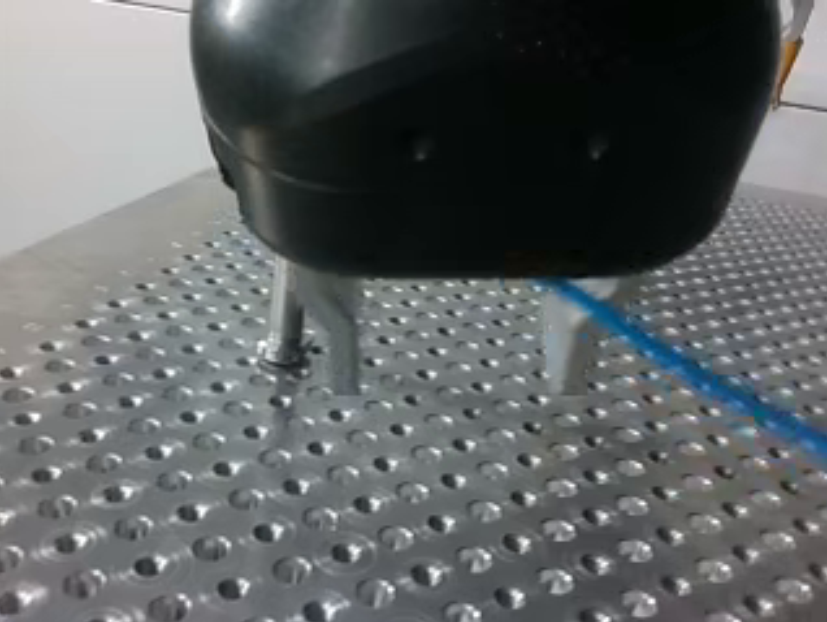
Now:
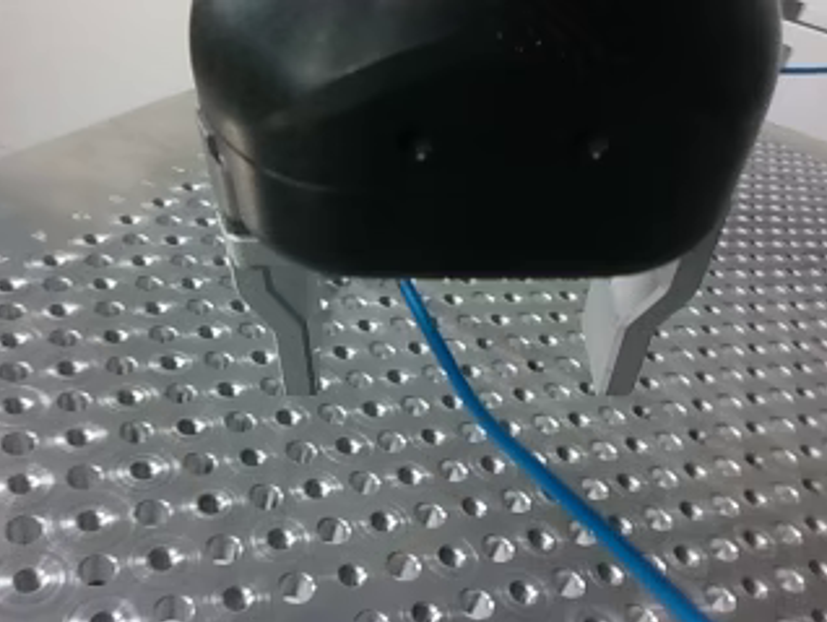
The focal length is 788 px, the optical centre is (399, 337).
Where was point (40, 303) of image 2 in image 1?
[3, 414]
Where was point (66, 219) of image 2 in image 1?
[17, 332]
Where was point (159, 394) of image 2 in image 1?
[151, 485]
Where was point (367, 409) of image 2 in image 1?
[380, 470]
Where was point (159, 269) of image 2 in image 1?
[127, 365]
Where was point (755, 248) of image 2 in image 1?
[715, 276]
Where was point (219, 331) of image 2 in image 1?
[203, 414]
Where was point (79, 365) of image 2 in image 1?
[56, 470]
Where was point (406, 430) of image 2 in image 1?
[428, 483]
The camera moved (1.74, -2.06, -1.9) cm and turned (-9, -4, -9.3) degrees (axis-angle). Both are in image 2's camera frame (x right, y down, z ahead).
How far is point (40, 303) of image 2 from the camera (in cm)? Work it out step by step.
In image 1: (3, 414)
Lens distortion: small
Without the rotation = (3, 414) rotated by (9, 4, 9.3) degrees = (71, 231)
Shift in y = 231 − 303 = -72 px
Pixels from centre = 231 − 337 = -106 px
Depth = (focal length × move down − pixels from centre × move ahead) / shift = (788 × (-2.06) − (-106) × (-1.9)) / (-72) = (-1623.28 − 201.4) / (-72) = -1824.68 / (-72) = 25.3 cm
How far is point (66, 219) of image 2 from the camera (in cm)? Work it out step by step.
In image 1: (17, 332)
Lens distortion: small
Without the rotation = (17, 332) rotated by (9, 4, 9.3) degrees = (92, 153)
Shift in y = 153 − 219 = -66 px
Pixels from centre = 153 − 337 = -184 px
Depth = (focal length × move down − pixels from centre × move ahead) / shift = (788 × (-2.06) − (-184) × (-1.9)) / (-66) = (-1623.28 − 349.6) / (-66) = -1972.88 / (-66) = 29.9 cm
